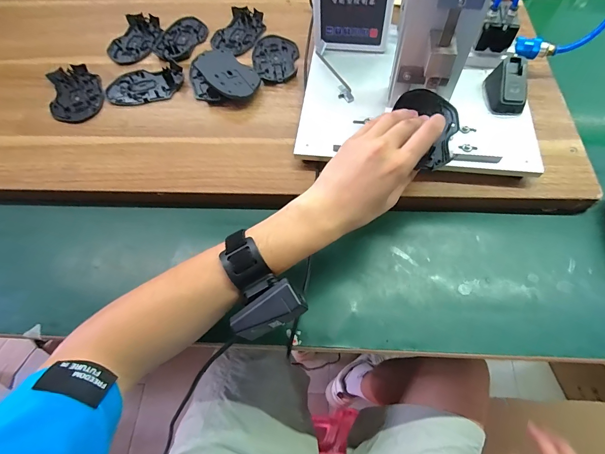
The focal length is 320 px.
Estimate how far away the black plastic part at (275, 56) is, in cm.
51.0
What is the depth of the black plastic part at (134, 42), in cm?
53.5
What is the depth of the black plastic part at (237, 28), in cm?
53.8
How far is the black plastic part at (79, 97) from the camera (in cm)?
48.2
